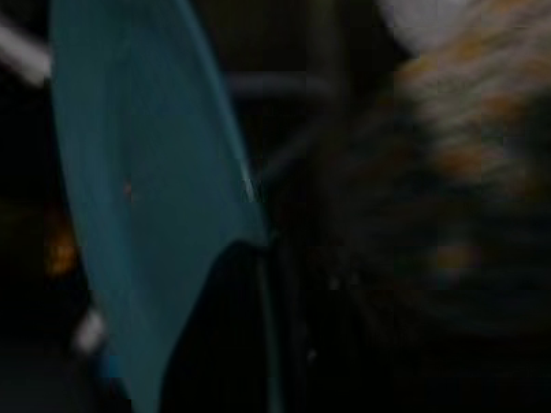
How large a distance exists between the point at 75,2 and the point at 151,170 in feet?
0.200

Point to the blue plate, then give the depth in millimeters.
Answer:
[144, 182], 191 millimeters

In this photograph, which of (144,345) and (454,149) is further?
(454,149)

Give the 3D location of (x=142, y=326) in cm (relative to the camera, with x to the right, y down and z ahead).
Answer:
(-5.1, 4.6, 21.3)

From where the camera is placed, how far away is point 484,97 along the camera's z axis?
0.290 m

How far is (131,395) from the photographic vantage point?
0.744ft

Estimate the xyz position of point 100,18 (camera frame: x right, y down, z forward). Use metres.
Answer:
(-0.057, -0.062, 0.175)

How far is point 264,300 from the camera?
84 millimetres

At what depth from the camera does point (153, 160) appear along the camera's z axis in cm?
17.8

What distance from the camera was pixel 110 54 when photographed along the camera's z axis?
182 millimetres

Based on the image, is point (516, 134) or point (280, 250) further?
point (516, 134)

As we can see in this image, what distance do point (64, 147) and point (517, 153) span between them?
0.680 ft

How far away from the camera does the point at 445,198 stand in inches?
11.56

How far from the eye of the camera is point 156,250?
195 millimetres

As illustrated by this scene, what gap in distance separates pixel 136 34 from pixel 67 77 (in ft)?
0.206

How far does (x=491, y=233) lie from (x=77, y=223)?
0.628ft

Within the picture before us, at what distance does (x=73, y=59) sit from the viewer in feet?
0.654
